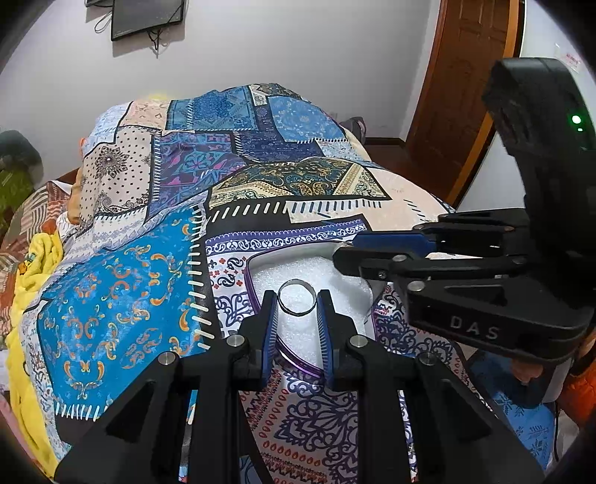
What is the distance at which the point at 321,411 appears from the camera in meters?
0.12

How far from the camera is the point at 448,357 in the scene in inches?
5.32

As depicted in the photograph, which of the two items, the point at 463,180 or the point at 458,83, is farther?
the point at 458,83

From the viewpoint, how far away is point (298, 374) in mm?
129

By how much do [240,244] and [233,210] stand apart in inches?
1.55

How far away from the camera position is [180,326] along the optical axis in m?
0.14

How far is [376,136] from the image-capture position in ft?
6.18

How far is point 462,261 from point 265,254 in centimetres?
12.0

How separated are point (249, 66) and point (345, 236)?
1344 millimetres

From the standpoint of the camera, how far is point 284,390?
0.13 meters

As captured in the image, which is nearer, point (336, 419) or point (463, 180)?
point (336, 419)

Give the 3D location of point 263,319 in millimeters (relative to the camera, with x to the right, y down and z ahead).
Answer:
(-15, 34, 94)

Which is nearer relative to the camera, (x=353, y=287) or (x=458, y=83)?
(x=353, y=287)

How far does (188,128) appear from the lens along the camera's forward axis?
0.50 m

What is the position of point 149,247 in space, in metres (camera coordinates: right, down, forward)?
(-0.147, 0.007, 0.191)

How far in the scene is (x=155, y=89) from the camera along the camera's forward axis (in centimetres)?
88.1

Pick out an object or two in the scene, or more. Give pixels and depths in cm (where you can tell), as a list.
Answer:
- purple heart-shaped box [257, 294]
- wooden door [458, 93]: 117.3 cm
- plain silver ring [297, 287]

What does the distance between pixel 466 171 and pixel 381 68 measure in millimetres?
1096
